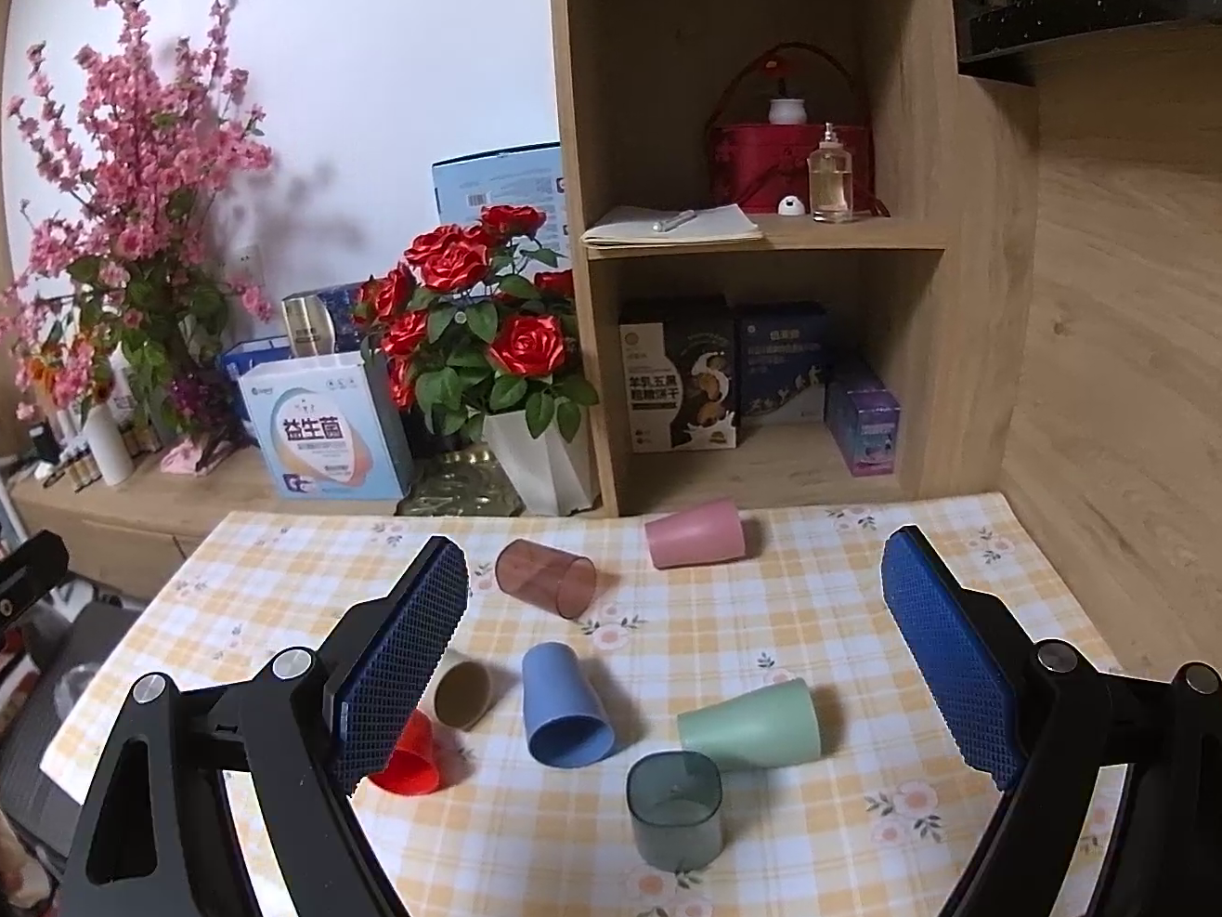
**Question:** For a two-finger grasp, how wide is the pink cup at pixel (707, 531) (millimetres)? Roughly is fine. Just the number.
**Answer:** 64

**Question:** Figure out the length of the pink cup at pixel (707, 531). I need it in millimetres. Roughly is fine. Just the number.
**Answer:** 105

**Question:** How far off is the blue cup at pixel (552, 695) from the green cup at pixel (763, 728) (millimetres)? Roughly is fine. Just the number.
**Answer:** 167

